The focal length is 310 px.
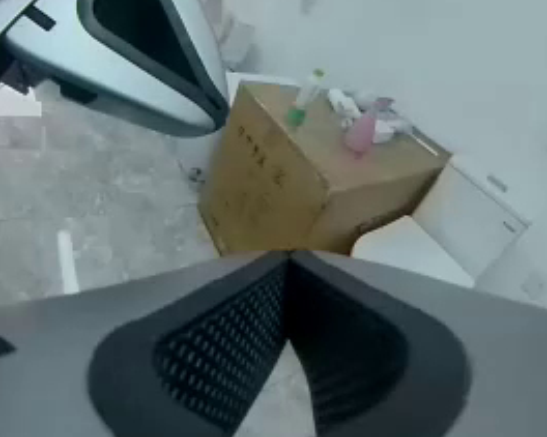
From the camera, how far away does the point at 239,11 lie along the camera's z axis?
6.535ft

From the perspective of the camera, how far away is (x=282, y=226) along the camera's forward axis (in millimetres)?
976

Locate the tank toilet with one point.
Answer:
(450, 237)

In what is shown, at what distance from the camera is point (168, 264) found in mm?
1257

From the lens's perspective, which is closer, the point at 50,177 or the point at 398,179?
the point at 398,179

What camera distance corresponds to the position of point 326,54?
1.70 metres

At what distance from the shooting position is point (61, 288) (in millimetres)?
1014

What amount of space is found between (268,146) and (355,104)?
55.7 cm

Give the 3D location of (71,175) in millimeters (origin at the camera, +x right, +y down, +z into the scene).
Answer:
(-919, -141, 1314)

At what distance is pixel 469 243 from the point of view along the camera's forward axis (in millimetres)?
1084

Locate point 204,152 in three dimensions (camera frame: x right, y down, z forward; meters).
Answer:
(-0.344, -0.311, 1.506)

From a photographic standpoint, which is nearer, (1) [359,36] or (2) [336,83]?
(1) [359,36]

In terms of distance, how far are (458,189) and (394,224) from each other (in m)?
0.27

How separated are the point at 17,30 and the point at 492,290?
166.0cm

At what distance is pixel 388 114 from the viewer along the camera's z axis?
4.277ft

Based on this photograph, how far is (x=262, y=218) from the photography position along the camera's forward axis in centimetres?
105.3

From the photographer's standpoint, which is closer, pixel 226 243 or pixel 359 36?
pixel 226 243

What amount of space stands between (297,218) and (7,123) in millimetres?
1529
